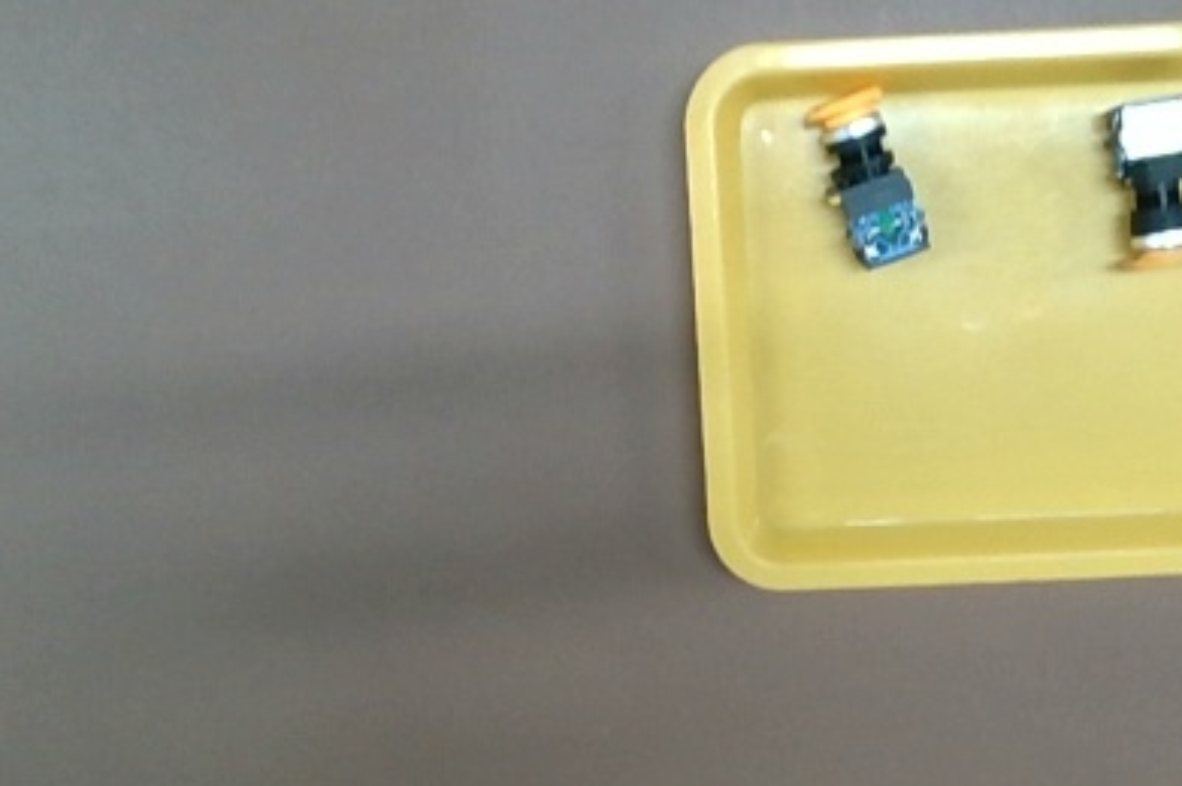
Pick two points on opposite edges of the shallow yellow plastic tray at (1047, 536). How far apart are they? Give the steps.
Physical span ≈ 26.5 cm
Opposite edges: (1043, 32), (1068, 578)
Apparent span = √((1068 − 1043)² + (578 − 32)²) = 547 px
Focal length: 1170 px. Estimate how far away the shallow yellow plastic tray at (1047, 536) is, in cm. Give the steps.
Distance from the camera = focal length × physical span ÷ apparent span = 1170 × 26.5 ÷ 547 = 56.7 cm
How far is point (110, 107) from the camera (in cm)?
56.8
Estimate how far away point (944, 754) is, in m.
0.640
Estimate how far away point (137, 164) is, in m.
0.574
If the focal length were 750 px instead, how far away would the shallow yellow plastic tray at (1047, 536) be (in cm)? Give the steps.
Distance from the camera = focal length × physical span ÷ apparent span = 750 × 26.5 ÷ 547 = 36.3 cm
